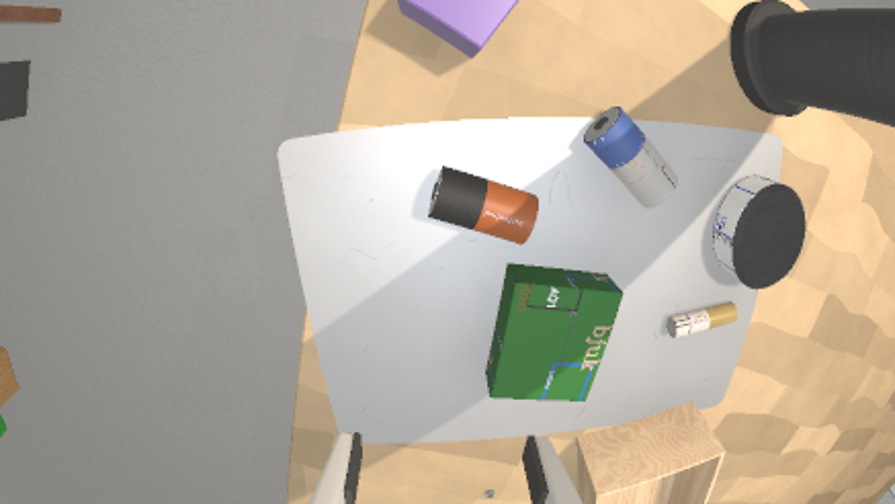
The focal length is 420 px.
delta to the battery @ x=631, y=156 (gripper frame) ... right: 0.117 m, up: 0.074 m, forward: 0.142 m
the can @ x=758, y=232 L/R of the fingertips ... right
L/R of the battery @ x=484, y=205 w.r.t. gripper ... right
the battery @ x=701, y=320 approach depth from fingertips ... 0.155 m
side shift to align with the battery @ x=701, y=320 ... right: 0.219 m
